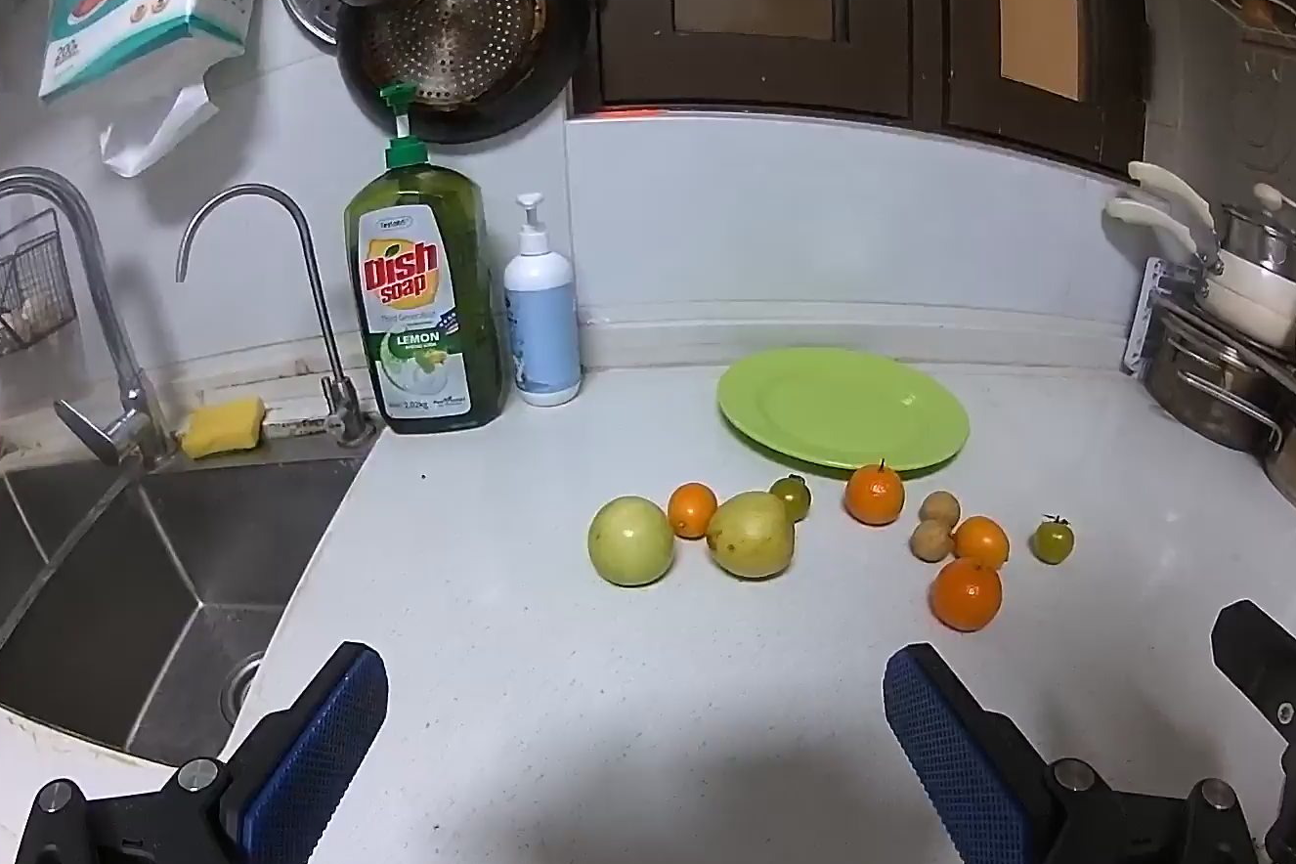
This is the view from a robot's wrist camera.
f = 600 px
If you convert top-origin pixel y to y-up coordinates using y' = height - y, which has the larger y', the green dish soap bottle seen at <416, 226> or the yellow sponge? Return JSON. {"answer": "the green dish soap bottle"}
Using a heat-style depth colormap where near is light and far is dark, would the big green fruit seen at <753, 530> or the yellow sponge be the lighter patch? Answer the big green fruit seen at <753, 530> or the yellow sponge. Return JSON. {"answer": "the big green fruit"}
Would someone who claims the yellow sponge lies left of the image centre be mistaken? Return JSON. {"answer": "no"}
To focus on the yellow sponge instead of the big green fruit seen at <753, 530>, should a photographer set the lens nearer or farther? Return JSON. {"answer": "farther"}
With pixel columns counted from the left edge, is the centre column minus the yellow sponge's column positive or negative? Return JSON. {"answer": "positive"}
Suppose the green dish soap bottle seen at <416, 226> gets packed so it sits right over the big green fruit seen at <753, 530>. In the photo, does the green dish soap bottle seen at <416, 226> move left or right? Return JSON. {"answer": "right"}
